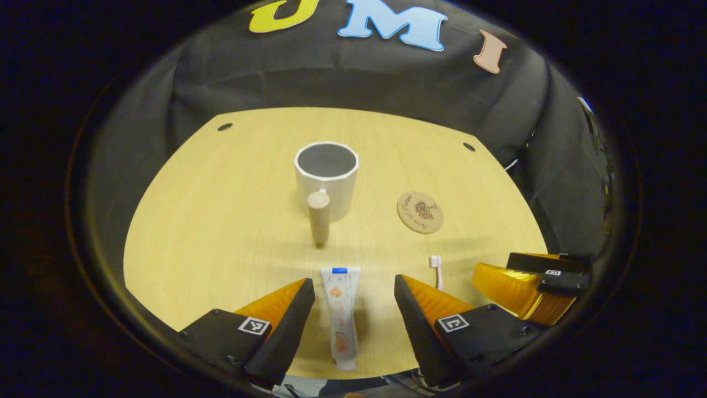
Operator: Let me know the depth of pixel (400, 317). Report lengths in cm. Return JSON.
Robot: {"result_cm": 19.8}
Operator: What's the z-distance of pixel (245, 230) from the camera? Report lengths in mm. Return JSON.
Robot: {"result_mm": 243}
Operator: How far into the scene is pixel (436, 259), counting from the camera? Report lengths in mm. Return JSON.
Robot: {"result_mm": 258}
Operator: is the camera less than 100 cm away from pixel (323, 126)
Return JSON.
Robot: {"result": true}
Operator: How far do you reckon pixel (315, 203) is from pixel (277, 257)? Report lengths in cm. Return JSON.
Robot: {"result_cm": 12.4}
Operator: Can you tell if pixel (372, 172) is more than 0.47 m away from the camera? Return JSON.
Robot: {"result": false}
